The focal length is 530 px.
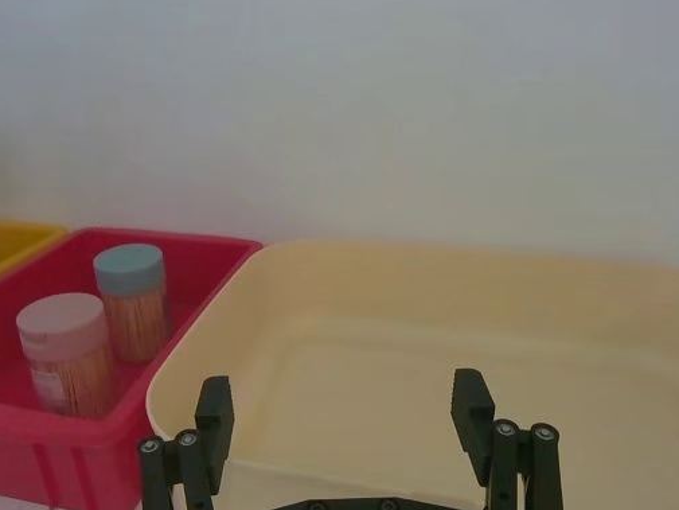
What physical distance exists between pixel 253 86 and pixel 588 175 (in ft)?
0.878

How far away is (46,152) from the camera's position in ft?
1.600

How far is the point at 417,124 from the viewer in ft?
1.356

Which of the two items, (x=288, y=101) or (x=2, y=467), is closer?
(x=2, y=467)

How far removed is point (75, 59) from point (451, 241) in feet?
1.164

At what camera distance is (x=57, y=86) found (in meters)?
0.461

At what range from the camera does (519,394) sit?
1.244ft

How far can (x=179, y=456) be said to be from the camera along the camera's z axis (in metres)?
0.138

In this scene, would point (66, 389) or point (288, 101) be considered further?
point (288, 101)

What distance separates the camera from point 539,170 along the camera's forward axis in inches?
16.05

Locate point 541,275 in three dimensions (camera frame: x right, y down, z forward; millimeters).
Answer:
(159, 16, 423)

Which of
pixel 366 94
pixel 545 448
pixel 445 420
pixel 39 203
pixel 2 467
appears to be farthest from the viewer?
pixel 39 203

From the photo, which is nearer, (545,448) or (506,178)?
(545,448)

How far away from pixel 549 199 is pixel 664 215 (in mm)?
83

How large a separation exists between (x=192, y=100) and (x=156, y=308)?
17.9cm

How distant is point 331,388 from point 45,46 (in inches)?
14.84

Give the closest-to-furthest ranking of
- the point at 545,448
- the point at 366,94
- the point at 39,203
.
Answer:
1. the point at 545,448
2. the point at 366,94
3. the point at 39,203

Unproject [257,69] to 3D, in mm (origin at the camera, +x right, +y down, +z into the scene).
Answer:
(-65, -147, 421)

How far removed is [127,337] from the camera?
0.384 m

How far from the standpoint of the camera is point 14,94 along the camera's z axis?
0.471m

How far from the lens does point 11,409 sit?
0.851 ft

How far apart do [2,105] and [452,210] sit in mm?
417

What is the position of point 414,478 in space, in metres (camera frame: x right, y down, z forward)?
(0.045, 0.134, 0.314)
